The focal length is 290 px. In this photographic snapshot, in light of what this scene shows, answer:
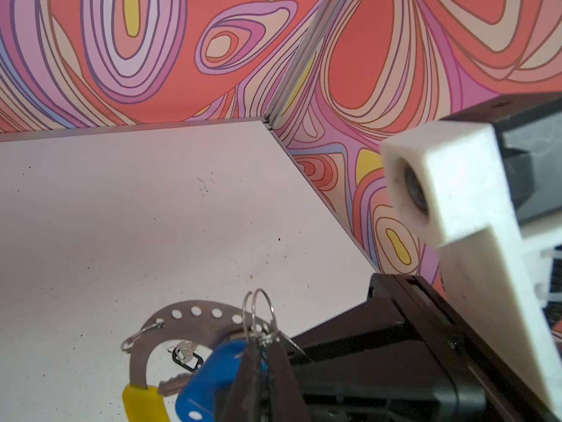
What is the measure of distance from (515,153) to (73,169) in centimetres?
60.5

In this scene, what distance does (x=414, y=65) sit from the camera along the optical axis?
63.6cm

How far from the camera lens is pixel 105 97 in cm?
56.1

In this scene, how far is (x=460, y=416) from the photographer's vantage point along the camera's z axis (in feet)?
0.32

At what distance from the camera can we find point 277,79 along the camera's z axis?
840 mm

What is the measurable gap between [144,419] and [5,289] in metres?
0.38

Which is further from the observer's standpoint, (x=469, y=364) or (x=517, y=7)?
(x=517, y=7)

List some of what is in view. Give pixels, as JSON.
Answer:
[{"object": "keyring", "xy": [192, 318]}]

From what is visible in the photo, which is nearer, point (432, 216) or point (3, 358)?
point (432, 216)

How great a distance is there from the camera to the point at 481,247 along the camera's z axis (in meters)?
0.09

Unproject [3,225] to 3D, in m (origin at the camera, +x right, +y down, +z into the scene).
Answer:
(-0.401, 0.019, 0.401)

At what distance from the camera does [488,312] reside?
10.4 centimetres

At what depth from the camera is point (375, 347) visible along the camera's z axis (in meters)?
0.12

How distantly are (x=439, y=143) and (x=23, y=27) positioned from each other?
0.59 m

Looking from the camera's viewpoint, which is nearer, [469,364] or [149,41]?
[469,364]

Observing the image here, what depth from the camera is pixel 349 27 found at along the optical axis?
0.71 m

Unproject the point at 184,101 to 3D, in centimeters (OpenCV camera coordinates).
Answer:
(-23.8, -25.2, 69.1)

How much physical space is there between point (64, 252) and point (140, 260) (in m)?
0.11
